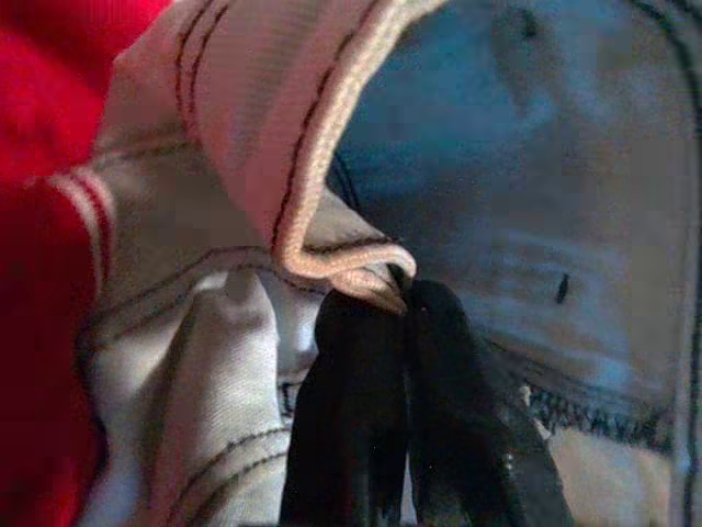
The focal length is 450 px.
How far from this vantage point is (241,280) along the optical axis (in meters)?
0.106

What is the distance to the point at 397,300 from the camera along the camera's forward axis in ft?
0.258

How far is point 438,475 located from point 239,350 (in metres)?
0.055

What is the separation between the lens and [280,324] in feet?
0.352

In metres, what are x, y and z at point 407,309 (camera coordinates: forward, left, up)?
(0.077, -0.009, -0.008)

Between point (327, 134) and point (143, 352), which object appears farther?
point (143, 352)

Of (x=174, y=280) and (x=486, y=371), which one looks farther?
(x=174, y=280)

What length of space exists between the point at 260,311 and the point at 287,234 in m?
0.049

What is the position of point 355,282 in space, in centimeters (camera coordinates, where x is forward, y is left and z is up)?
(7.3, 0.0, -0.3)

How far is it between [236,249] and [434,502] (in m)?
0.067

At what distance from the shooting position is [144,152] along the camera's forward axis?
0.103 m

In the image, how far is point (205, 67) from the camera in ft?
0.245

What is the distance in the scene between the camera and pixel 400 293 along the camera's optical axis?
0.262 ft

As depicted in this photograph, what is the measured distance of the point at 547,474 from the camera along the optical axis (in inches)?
2.24

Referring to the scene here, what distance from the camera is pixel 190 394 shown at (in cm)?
9.5

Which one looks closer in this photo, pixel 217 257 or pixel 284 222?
pixel 284 222

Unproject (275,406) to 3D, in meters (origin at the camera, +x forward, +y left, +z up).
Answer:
(0.101, 0.018, -0.032)

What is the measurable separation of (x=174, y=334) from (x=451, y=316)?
6.4 centimetres

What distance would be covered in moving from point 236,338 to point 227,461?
26mm

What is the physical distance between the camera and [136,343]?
98 mm
